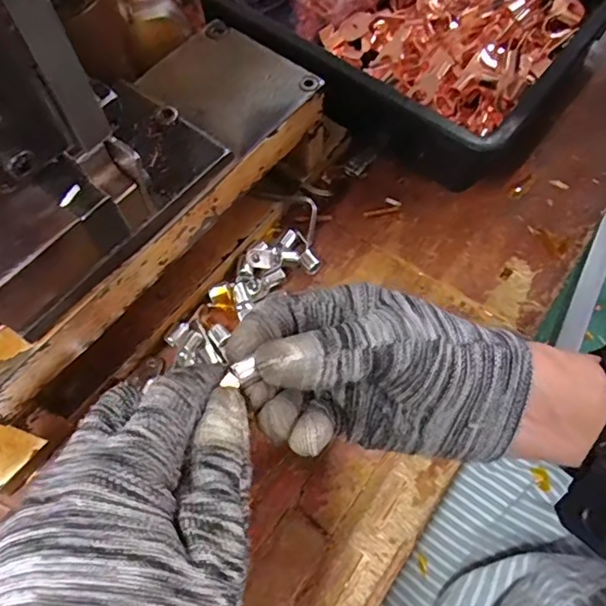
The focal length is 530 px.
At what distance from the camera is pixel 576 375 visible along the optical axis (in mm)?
232

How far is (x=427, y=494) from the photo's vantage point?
10.98 inches

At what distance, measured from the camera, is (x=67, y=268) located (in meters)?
0.220

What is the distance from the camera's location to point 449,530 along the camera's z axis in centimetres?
46.0

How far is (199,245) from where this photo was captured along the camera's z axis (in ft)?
1.056

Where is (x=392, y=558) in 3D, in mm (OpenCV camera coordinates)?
(46, 130, 267)

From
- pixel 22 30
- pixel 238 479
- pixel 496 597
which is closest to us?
pixel 22 30

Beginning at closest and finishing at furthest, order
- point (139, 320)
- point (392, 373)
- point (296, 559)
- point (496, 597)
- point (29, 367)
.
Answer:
point (392, 373), point (29, 367), point (296, 559), point (139, 320), point (496, 597)

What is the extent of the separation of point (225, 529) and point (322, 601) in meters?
0.131

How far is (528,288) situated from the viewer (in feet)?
1.081

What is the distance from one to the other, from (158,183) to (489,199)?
22.4cm

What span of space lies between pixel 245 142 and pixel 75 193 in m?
0.096

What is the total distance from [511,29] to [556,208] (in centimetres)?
13.6

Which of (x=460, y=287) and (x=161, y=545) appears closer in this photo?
(x=161, y=545)

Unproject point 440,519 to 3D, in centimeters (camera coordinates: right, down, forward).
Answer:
(12.2, 19.2, 46.5)

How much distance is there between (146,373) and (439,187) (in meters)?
0.228

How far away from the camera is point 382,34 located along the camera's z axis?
0.397m

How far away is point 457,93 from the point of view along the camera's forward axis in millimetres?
369

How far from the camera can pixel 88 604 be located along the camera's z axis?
0.138 metres

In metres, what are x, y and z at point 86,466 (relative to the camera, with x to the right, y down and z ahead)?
(-0.064, 0.048, 0.155)

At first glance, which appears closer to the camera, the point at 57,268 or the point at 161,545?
the point at 161,545

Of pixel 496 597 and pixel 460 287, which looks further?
pixel 496 597

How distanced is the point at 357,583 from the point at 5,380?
0.192 m
